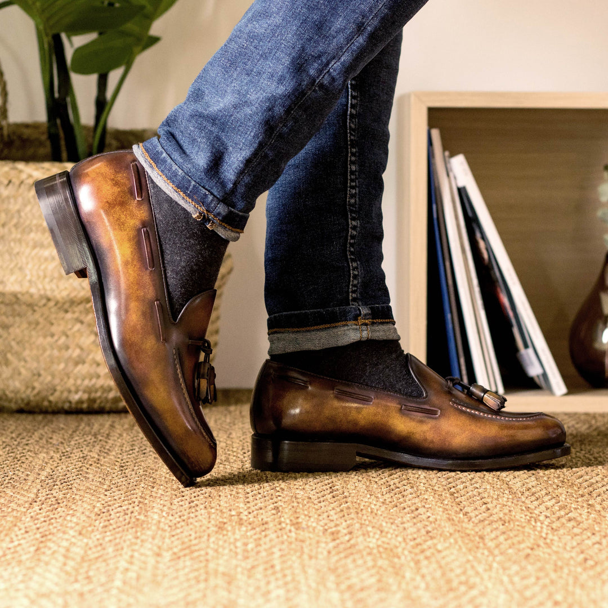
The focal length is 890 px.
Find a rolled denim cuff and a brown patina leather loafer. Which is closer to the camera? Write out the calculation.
Rolled denim cuff: at (329, 328), depth ≈ 85.0 cm
Brown patina leather loafer: at (135, 304), depth ≈ 75.8 cm
Depths: 75.8 < 85.0
Closer to the camera: brown patina leather loafer
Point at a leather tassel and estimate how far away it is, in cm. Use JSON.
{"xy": [480, 393], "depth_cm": 86.7}
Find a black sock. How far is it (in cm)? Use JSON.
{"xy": [358, 365], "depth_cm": 85.8}
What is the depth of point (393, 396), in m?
0.854
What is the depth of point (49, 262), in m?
1.120
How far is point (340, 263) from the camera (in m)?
0.858
